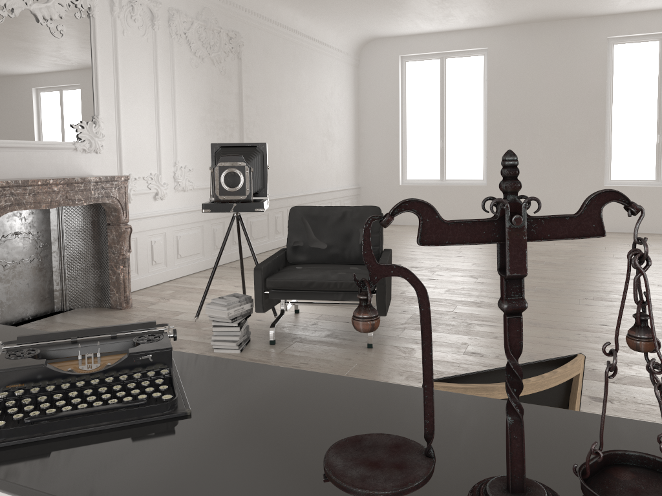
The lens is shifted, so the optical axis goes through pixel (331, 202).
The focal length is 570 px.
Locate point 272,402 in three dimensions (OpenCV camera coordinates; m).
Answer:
(-0.11, 0.39, 1.12)

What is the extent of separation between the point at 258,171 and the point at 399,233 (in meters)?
5.74

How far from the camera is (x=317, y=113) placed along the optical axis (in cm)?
1016

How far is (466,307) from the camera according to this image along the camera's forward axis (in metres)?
5.22

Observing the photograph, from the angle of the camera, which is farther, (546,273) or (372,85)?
(372,85)

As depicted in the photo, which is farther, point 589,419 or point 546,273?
point 546,273

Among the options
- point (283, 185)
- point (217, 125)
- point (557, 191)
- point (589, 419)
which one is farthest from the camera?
point (557, 191)

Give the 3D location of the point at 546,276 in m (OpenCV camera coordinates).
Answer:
(2.45, 0.85, 6.49)

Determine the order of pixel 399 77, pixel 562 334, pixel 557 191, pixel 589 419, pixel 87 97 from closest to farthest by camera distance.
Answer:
1. pixel 589 419
2. pixel 562 334
3. pixel 87 97
4. pixel 557 191
5. pixel 399 77

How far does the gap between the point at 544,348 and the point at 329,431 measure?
3481 mm

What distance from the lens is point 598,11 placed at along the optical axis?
9721mm

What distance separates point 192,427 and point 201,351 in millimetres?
3215

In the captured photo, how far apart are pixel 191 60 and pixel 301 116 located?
298 centimetres

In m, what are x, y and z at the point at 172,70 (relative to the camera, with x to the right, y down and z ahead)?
(-1.80, -1.50, 6.52)

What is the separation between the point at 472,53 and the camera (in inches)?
437

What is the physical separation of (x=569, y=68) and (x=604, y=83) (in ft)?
2.18

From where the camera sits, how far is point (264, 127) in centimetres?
845

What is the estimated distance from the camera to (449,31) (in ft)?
36.5

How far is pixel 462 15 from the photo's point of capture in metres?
9.90

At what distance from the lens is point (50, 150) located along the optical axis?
16.6 feet

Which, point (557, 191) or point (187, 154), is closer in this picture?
point (187, 154)

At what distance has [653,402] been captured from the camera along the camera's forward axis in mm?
3156

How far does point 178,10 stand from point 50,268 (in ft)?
10.6
